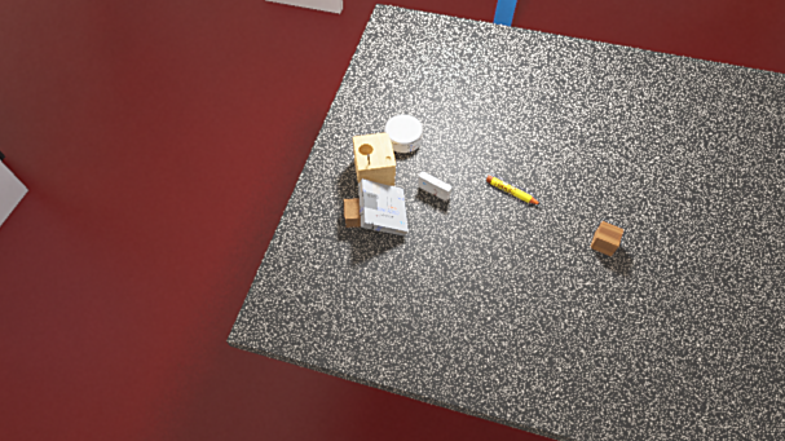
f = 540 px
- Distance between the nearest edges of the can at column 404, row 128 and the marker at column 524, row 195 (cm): 16
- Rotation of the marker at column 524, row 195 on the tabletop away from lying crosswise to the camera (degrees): 33
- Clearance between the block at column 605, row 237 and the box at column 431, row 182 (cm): 29
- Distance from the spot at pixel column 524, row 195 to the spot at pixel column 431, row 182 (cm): 19
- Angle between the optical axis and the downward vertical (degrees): 31
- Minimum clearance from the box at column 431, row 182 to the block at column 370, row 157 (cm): 5
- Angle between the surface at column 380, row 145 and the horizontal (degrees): 1
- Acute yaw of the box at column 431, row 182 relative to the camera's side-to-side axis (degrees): 32
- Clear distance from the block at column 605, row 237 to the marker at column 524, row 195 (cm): 12
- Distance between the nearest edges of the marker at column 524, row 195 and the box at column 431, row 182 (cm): 9
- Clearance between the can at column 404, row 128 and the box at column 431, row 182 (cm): 8
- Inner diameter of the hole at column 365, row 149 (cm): 3
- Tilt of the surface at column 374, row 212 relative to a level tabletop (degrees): 28
